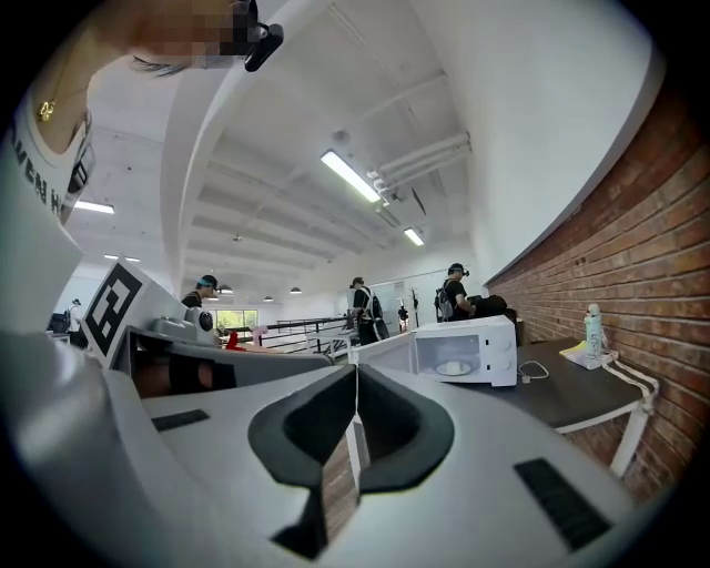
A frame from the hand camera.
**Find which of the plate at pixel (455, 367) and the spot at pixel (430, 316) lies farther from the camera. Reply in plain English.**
Measured from the camera, the farther of the plate at pixel (455, 367) and the spot at pixel (430, 316) is the spot at pixel (430, 316).

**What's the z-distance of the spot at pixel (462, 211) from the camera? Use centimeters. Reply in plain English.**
The depth of the spot at pixel (462, 211) is 340.0 centimeters.

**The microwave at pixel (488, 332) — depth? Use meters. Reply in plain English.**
The microwave at pixel (488, 332) sits 0.550 meters from the camera.

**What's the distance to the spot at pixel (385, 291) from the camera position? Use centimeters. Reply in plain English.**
The estimated depth of the spot at pixel (385, 291) from the camera is 532.3 centimeters.

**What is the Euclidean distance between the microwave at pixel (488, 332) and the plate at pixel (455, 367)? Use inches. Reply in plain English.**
The straight-line distance between the microwave at pixel (488, 332) and the plate at pixel (455, 367) is 8.7 inches.

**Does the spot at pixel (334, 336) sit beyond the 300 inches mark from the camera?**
no

